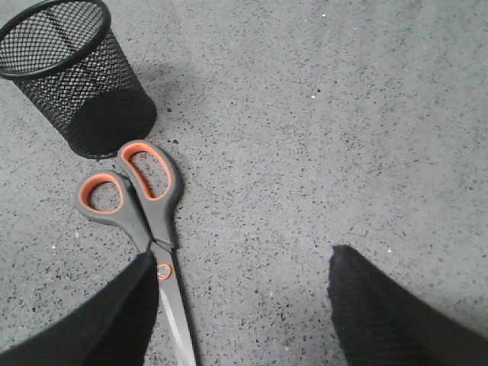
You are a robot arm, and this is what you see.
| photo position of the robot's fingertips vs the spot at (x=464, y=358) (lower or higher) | higher |
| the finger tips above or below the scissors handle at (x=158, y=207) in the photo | below |
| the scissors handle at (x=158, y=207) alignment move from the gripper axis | 6 centimetres to the left, then 5 centimetres down |
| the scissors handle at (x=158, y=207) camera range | 27 centimetres |
